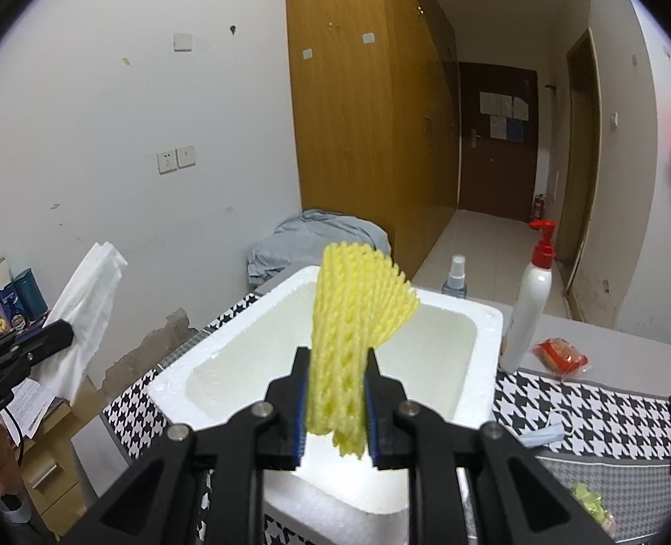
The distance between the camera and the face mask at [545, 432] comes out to 190 mm.
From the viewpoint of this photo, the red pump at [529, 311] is 265 mm away.
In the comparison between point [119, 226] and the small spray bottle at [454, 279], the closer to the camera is the small spray bottle at [454, 279].
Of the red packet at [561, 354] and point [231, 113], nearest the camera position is the red packet at [561, 354].
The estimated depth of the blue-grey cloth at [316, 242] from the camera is 1341 mm.
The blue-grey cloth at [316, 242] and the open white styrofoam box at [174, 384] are 1224 mm apart.
